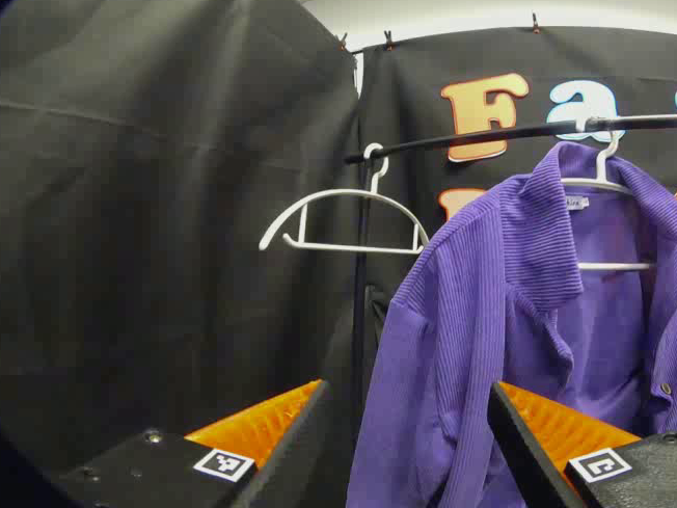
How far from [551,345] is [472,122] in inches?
32.90

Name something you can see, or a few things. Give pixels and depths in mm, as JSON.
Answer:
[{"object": "purple shirt", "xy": [531, 340], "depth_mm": 246}]

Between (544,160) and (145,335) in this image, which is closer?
(544,160)

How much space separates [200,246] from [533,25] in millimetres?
1196

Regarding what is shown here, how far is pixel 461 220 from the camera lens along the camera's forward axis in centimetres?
26.5

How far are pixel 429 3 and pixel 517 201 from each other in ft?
6.55

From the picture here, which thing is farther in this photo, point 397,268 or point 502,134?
point 397,268

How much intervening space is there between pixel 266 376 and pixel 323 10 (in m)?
2.45

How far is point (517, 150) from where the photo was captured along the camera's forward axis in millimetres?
776

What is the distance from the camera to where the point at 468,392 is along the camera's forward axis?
243mm

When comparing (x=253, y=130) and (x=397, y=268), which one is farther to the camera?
(x=397, y=268)

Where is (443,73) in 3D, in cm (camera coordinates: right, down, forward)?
(31.1, -66.6, 88.6)

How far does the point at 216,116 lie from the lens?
1.859ft

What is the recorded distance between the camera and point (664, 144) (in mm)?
513

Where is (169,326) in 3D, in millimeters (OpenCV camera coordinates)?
(-293, 140, 501)

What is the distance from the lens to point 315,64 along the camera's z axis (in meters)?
0.84

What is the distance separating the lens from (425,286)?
274 mm

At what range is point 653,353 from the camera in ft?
0.72
